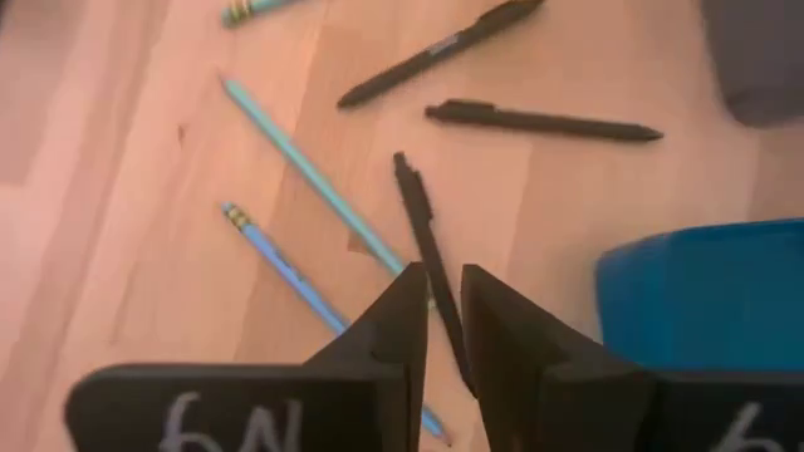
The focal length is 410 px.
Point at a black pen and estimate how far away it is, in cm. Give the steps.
Location: (421, 226)
Opposite edges: (401, 152), (475, 397)
Size in the image = sqrt((475 - 401)^2 + (397 - 152)^2) = 256 px
Physical size ≈ 14.4 cm
Distance = focal length * physical size / size in the image = 410 * 14.4 / 256 = 23.1 cm
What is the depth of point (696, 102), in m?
0.255
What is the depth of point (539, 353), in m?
0.063
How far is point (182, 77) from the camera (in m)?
0.235
